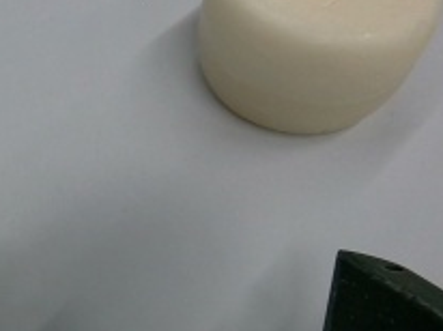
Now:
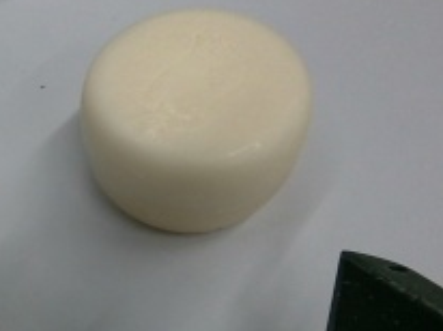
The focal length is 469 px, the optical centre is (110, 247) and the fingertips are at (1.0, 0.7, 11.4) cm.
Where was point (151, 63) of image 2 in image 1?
out of view
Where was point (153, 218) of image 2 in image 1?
[261, 110]
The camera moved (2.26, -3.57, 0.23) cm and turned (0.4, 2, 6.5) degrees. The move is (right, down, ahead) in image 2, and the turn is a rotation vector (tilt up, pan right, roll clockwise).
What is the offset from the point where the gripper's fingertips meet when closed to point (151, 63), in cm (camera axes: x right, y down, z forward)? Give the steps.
Match in image 1: out of view, so can't triangulate
Depth by eye ≈ 13.0 cm
Right of the camera = (x − centre x) × depth ÷ focal length = (151 − 110) × 13.0 ÷ 469 = 1.1 cm
Down from the camera = (y − centre y) × depth ÷ focal length = (63 − 247) × 13.0 ÷ 469 = -5.1 cm
Offset = (right, down, depth) − fingertips = (1.1, -5.1, 13.0) − (1.0, 0.7, 11.4) = (0.1, -5.8, 1.6) cm
Between the fingers? no
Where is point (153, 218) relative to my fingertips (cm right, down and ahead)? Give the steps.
Match in image 1: (261, 110)
Lens distortion: small
With the camera's turn undone = (261, 110) rotated by (-0.4, -2, -6.5) degrees = (227, 100)
Disparity in y = 100 − 218 = -118 px
Pixels from centre = 100 − 247 = -147 px
Depth = (focal length × move down − pixels from centre × move ahead) ÷ disparity = (469 × (-3.57) − (-147) × 0.23) ÷ (-118) = (-1674.33 − (-33.81)) ÷ (-118) = -1640.52 ÷ (-118) = 13.9 cm
Right of the camera = (x − centre x) × depth ÷ focal length = (153 − 110) × 13.9 ÷ 469 = 1.3 cm
Down from the camera = (y − centre y) × depth ÷ focal length = (218 − 247) × 13.9 ÷ 469 = -0.9 cm
Offset = (right, down, depth) − fingertips = (1.3, -0.9, 13.9) − (1.0, 0.7, 11.4) = (0.3, -1.6, 2.5) cm
Between the fingers? no
